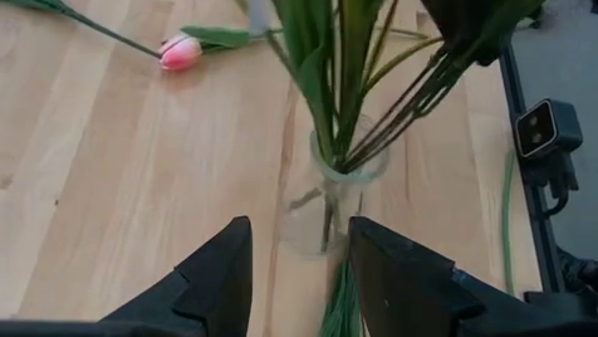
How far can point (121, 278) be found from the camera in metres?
0.32

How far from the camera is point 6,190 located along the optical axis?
1.095ft

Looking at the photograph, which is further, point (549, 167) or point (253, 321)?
point (549, 167)

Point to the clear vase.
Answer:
(334, 191)

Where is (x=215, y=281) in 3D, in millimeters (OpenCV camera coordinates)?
(-15, 19, 69)

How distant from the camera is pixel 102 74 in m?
0.40

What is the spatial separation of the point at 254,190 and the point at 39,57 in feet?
0.88

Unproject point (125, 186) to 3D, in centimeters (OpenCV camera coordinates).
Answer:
(-15.6, 1.6, 35.2)

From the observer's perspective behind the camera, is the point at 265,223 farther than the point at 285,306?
Yes

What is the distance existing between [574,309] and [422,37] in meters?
0.31

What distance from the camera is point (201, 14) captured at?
1.500 feet

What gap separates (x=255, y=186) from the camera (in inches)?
14.59

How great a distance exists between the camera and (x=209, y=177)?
368 mm

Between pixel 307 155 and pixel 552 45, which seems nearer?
pixel 307 155

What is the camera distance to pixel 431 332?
0.220 ft

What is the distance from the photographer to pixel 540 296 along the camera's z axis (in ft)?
1.17

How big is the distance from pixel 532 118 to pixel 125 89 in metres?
0.40

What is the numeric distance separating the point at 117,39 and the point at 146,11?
50 millimetres
